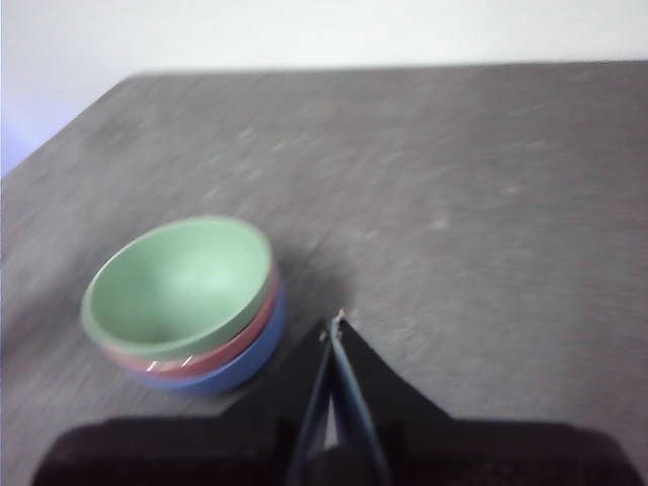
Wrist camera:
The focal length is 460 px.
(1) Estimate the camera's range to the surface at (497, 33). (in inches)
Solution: around 26 in
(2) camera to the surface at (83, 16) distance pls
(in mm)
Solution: around 940 mm
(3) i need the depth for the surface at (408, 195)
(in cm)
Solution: around 54 cm
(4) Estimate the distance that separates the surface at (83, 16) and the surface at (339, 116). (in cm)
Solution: around 64 cm
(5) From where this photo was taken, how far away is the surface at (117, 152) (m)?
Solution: around 0.77 m
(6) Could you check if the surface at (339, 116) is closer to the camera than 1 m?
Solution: yes
